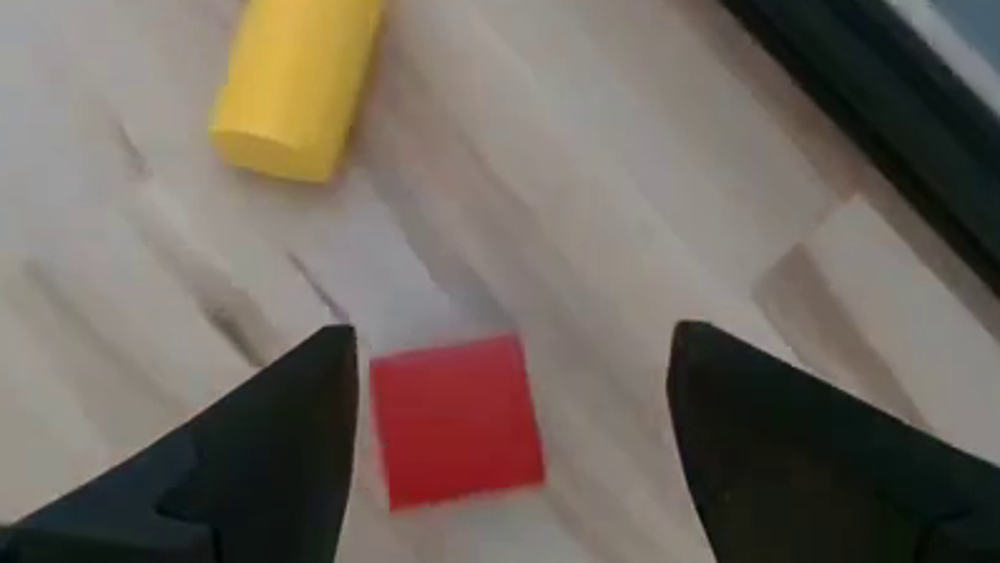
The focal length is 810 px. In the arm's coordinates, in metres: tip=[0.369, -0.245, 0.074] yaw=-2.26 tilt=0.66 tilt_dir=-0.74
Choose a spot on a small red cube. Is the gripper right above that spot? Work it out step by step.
Small red cube: pixel (456, 423)
Where the gripper would land: (488, 392)
Gap right in the picture ≈ -0.006 m
Gap up in the picture ≈ -0.006 m
Picture right, in the arm's axes = (cos(yaw), sin(yaw)) = (cos(-2.26), sin(-2.26)) = (-0.636, -0.772)
Picture up, in the arm's axes = (-sin(yaw), cos(yaw)) = (0.772, -0.636)
Move = gap right · picture right + gap up · picture up = -0.006 · (-0.636, -0.772) + (-0.006) · (0.772, -0.636) = (-0.001, 0.008) m
Target = tip + move = (0.369, -0.245) + (-0.001, 0.008) = (0.368, -0.237) m
Distance to move = √((-0.001)² + 0.008²) = 0.008 m
Lined up (within 0.02 m)? 0.008 < 0.02, so yes
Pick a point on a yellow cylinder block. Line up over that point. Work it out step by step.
Yellow cylinder block: pixel (305, 31)
Where the gripper would land: (488, 392)
Gap right in the picture ≈ -0.037 m
Gap up in the picture ≈ 0.070 m
Picture right, in the arm's axes = (cos(yaw), sin(yaw)) = (cos(-2.26), sin(-2.26)) = (-0.636, -0.772)
Picture up, in the arm's axes = (-sin(yaw), cos(yaw)) = (0.772, -0.636)
Move = gap right · picture right + gap up · picture up = -0.037 · (-0.636, -0.772) + 0.070 · (0.772, -0.636) = (0.078, -0.016) m
Target = tip + move = (0.369, -0.245) + (0.078, -0.016) = (0.447, -0.261) m
Distance to move = √(0.078² + (-0.016)²) = 0.080 m
Lined up before moving (within 0.02 m)? 0.080 ≥ 0.02, so no
